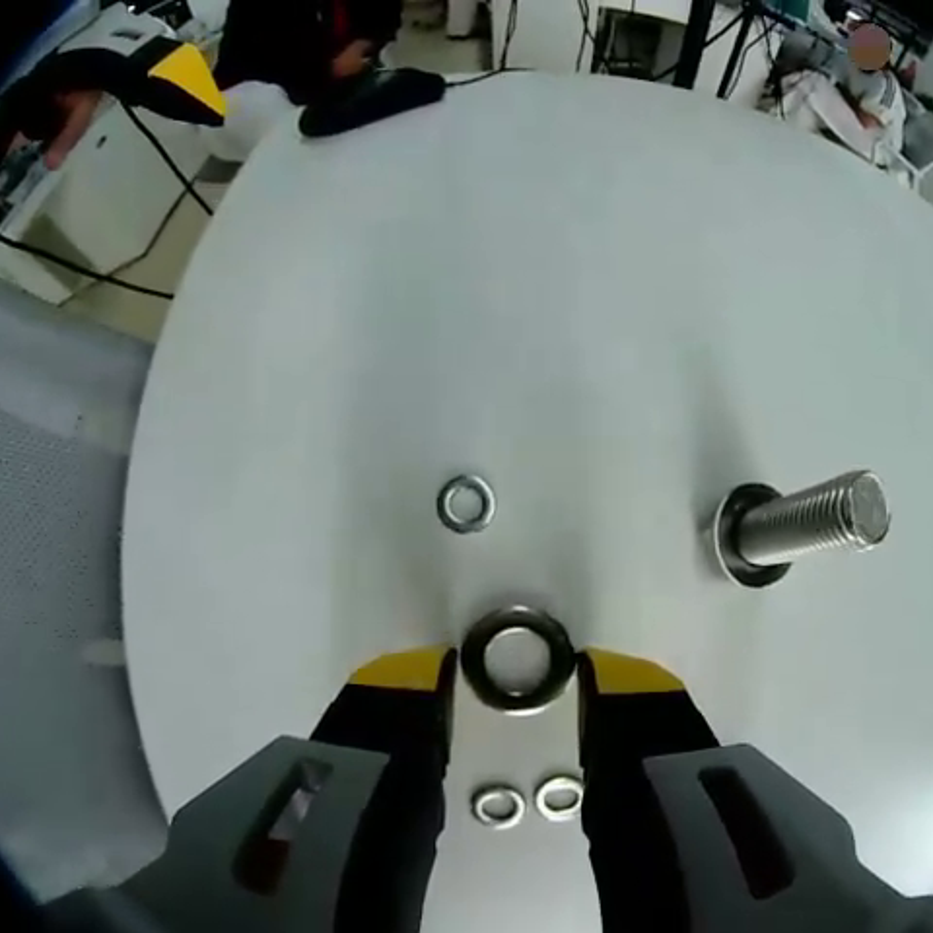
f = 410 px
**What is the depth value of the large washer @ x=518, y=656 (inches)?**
4.8 inches.

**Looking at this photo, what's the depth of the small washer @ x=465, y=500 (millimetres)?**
134 millimetres.

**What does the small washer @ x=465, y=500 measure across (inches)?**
0.7 inches.

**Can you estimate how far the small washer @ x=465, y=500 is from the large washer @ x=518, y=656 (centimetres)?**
5.3 centimetres.

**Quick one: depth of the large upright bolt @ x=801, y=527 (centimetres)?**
8.3 centimetres.

